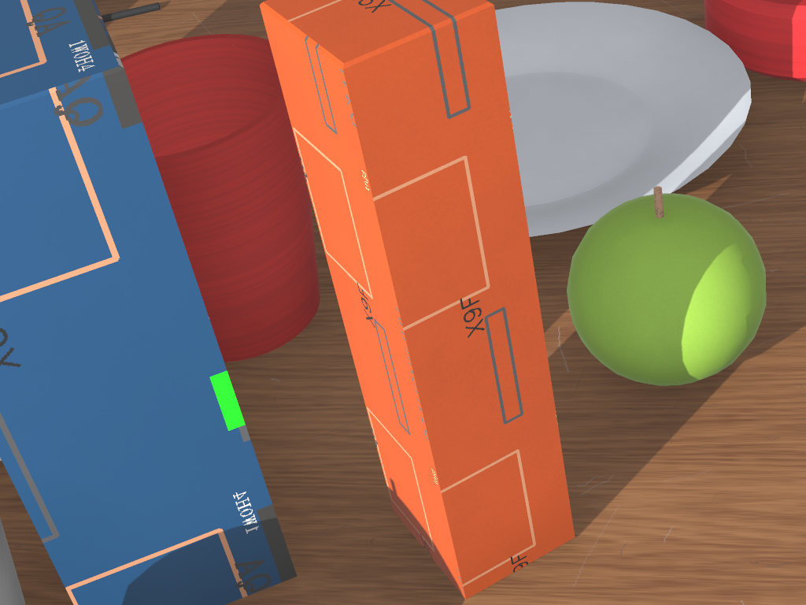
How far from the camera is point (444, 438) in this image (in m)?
0.357

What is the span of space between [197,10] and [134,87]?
0.257 metres

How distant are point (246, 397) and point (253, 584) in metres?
0.090

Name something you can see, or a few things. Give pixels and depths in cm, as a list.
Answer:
- box [431, 268]: 32.7 cm

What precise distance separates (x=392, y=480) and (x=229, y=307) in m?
0.104

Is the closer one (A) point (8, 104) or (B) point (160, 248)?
(A) point (8, 104)

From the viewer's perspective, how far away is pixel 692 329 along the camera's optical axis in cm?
41.3

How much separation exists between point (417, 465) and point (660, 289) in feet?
0.309

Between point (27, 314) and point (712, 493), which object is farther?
point (712, 493)

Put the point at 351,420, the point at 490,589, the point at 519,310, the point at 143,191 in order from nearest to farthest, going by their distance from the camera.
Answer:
the point at 143,191 < the point at 519,310 < the point at 490,589 < the point at 351,420

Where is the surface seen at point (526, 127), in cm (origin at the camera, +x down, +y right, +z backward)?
(-7.4, 5.2, -58.1)

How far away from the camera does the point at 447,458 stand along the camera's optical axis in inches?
14.22

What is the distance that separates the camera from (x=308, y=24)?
12.11 inches

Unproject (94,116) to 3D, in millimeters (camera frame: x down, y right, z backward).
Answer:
(-42, -70, -311)

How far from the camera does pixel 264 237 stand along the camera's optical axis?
0.467 metres

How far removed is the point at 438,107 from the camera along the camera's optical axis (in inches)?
12.05

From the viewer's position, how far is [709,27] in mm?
605

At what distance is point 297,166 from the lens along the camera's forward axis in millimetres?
469
